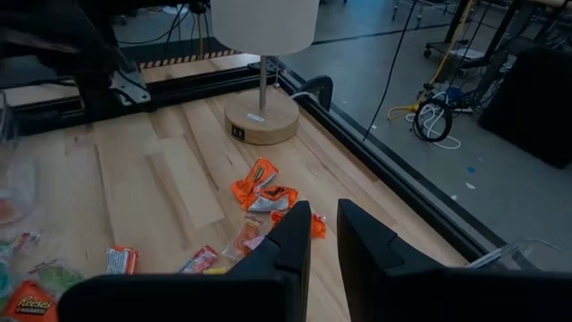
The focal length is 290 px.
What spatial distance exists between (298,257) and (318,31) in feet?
12.275

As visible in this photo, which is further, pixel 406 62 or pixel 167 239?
pixel 406 62

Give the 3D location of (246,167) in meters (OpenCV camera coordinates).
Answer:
(-0.069, 0.009, 0.474)

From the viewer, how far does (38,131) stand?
0.495 meters

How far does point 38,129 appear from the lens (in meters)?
0.494

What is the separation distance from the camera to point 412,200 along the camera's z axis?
1.416 ft

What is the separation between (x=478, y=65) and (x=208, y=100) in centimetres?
293.8

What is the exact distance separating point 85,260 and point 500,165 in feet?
7.272

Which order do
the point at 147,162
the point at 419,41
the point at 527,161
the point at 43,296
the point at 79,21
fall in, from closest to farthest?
the point at 79,21
the point at 43,296
the point at 147,162
the point at 527,161
the point at 419,41

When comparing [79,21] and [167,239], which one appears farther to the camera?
[167,239]

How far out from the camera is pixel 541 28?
7.137 feet

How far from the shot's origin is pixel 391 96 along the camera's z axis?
2.440 meters

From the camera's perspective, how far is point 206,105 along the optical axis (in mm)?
600

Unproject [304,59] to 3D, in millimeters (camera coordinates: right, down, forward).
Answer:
(155, -1020, 2888)

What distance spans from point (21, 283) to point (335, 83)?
2.477m

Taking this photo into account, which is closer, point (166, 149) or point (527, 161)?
point (166, 149)

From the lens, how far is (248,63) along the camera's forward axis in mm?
732

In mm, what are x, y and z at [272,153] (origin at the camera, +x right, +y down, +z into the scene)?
(-29, -15, 506)

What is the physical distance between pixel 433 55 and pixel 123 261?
3.578m

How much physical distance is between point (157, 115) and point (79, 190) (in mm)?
200

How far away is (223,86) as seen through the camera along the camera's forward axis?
24.74 inches

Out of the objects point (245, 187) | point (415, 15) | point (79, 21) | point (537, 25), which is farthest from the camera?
point (415, 15)

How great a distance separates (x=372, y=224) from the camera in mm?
82
